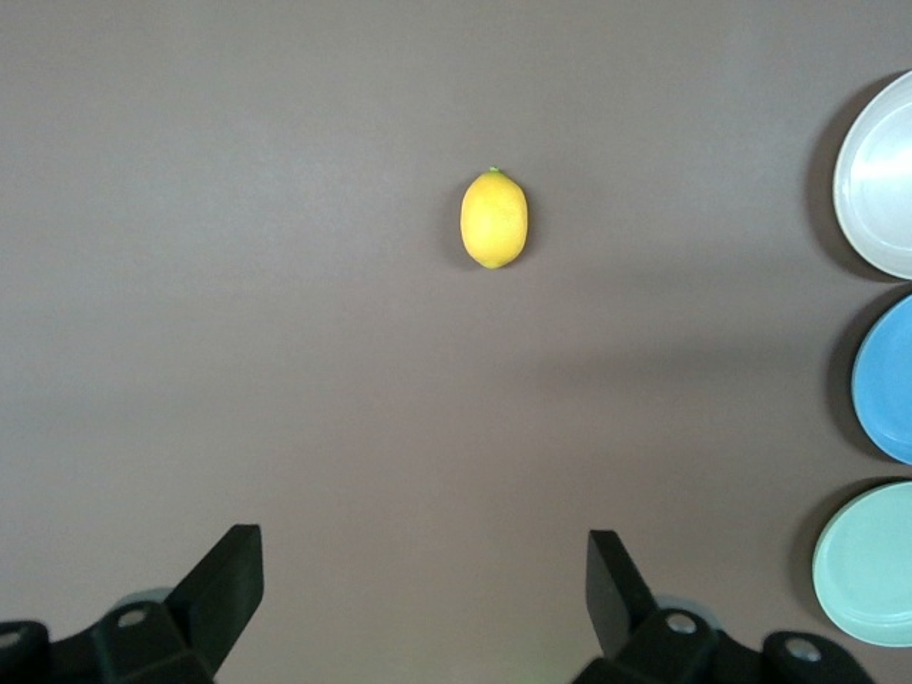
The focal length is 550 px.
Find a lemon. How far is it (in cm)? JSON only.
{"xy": [495, 213], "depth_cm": 49.4}
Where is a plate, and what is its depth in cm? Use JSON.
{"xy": [862, 556], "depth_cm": 59.6}
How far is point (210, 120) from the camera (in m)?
0.540
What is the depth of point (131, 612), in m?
0.104
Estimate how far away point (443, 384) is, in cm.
58.6
